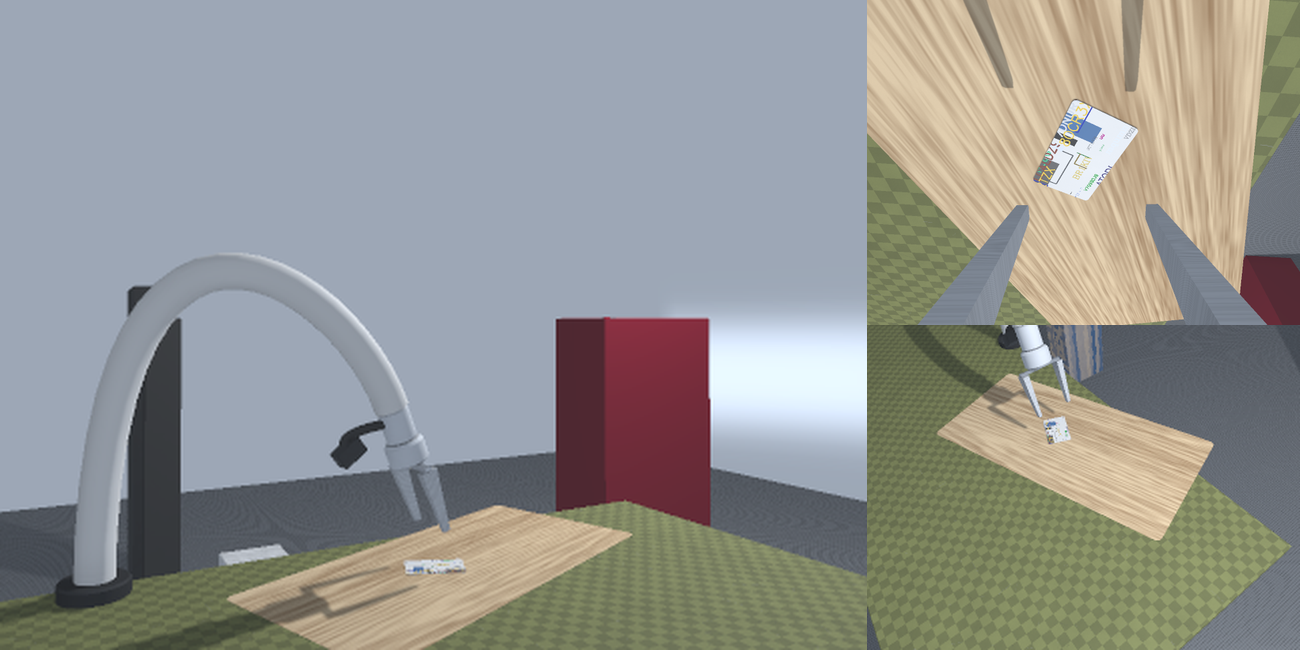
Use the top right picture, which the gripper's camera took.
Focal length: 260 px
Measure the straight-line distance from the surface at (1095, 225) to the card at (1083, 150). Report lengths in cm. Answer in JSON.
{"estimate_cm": 9.4}
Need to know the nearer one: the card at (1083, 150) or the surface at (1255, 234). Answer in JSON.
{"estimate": "card at (1083, 150)"}
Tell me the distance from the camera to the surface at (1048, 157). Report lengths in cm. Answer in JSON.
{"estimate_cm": 20.9}
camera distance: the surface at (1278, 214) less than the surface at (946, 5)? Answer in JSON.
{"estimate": false}
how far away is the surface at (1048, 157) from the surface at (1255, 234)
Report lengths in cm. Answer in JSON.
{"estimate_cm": 190.2}
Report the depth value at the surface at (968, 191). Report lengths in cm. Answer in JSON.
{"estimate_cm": 23.6}
